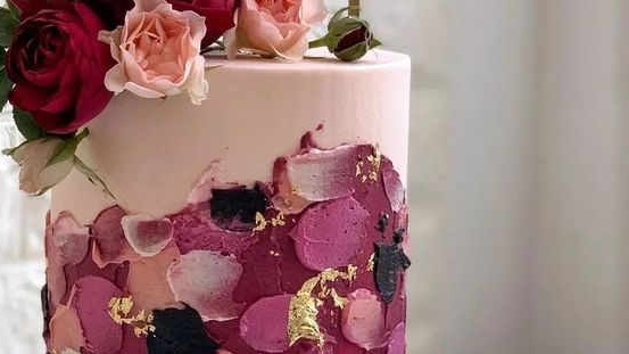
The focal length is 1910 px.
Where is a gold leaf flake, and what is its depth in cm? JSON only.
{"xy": [314, 303], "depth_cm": 79.0}
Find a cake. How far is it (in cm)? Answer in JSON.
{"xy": [205, 132], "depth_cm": 78.4}
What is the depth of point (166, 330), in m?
0.787
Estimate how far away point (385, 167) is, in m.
0.813
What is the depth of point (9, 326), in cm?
110.0
